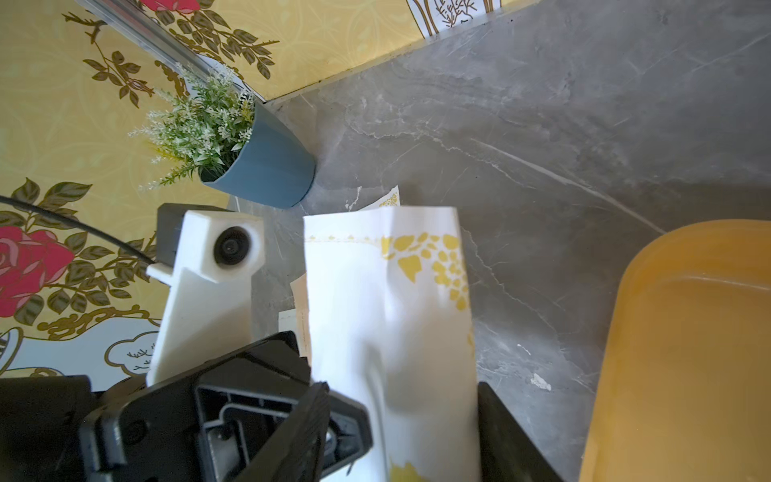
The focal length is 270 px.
- What lateral correction lines the TCP up with the potted plant?
- 216 millimetres to the left
- How far ahead of the fingertips is the potted plant, measured along the gripper's pointing direction?
- ~288 millimetres
- Vertical misalignment, gripper frame, to the potted plant: how much and which way?
- 49 millimetres up
